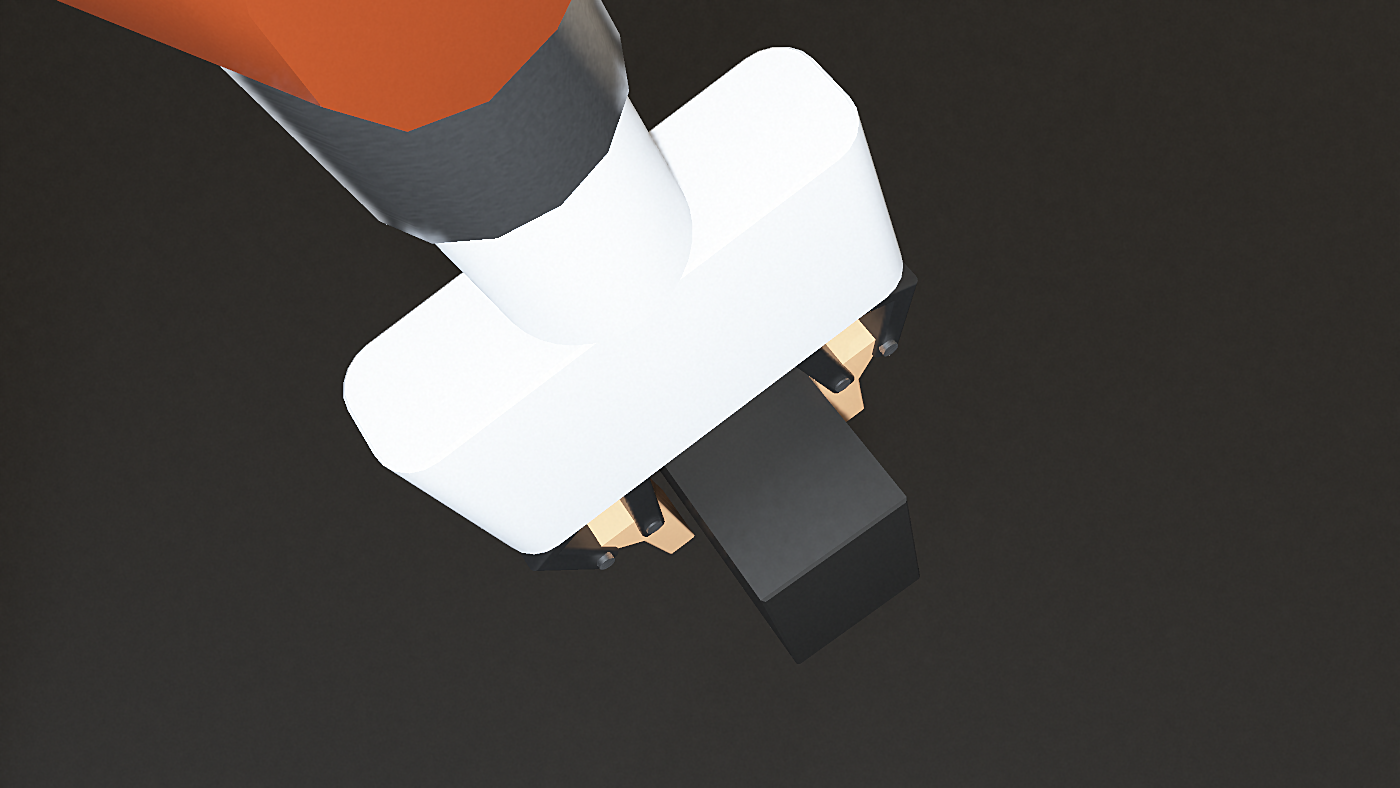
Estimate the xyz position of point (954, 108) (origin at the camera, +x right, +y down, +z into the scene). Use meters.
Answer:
(0.306, -0.343, 1.606)

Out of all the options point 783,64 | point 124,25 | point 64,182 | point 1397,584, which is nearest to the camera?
point 124,25

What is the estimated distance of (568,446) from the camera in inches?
10.80

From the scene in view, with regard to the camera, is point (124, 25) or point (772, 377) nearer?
point (124, 25)

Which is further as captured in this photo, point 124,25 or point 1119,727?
point 1119,727

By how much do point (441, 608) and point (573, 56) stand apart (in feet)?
1.990

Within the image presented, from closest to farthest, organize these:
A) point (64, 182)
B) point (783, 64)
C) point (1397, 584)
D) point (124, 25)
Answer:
point (124, 25) < point (783, 64) < point (1397, 584) < point (64, 182)

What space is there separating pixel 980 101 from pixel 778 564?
1.414 metres

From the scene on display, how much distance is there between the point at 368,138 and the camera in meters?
0.176

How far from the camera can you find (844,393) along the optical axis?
1.151 ft

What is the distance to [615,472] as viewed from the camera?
0.295 meters

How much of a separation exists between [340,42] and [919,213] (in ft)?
4.021

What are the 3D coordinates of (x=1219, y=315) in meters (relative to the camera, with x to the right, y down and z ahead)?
(0.474, -0.072, 1.221)

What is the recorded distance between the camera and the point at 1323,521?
956 mm

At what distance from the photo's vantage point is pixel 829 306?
0.293 m

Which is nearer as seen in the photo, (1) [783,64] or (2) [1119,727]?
(1) [783,64]

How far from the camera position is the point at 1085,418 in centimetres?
103.2

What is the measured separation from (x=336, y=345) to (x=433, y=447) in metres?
0.752

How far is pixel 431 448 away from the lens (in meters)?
0.251

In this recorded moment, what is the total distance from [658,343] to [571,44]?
8.8 cm

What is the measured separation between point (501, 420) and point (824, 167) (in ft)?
0.253

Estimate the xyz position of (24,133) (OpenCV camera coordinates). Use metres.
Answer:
(-0.603, -0.233, 1.195)

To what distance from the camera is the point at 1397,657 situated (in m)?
0.837
